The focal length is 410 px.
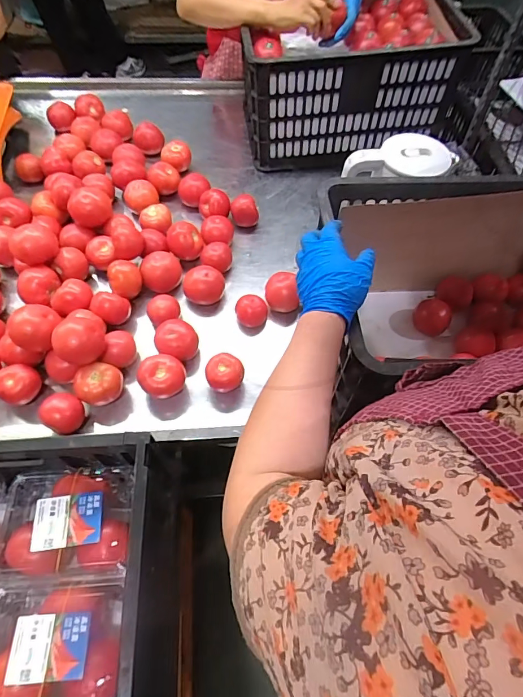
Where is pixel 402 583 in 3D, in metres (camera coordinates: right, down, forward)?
(0.055, 0.091, 0.159)

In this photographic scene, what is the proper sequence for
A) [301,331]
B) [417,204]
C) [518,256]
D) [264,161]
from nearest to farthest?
[301,331] → [417,204] → [518,256] → [264,161]

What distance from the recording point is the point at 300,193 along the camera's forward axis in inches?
39.29

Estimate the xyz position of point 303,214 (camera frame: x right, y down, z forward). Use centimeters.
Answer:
(9.9, -31.3, 96.9)

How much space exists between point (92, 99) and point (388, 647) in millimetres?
1247

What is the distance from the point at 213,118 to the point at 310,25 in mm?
396

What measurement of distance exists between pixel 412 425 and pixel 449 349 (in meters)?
0.517

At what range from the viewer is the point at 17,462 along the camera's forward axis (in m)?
0.541

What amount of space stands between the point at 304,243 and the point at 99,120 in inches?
31.98

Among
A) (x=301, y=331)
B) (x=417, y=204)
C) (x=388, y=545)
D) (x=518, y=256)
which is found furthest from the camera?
(x=518, y=256)

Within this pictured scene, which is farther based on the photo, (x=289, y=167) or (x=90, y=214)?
(x=289, y=167)

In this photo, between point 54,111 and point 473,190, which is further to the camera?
point 54,111

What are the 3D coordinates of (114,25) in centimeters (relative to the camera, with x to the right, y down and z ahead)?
(-77.2, -169.4, 217.0)

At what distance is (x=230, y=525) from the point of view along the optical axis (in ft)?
1.049

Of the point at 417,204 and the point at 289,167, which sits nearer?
the point at 417,204

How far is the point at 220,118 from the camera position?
1145 mm

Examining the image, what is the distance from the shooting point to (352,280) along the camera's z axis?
1.550ft

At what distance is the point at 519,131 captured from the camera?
949 millimetres

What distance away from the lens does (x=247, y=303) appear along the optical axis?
0.792 meters

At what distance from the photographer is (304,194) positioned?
0.996 metres

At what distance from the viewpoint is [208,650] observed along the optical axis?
3.987 ft

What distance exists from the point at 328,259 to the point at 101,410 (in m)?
0.474

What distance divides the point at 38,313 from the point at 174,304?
230mm
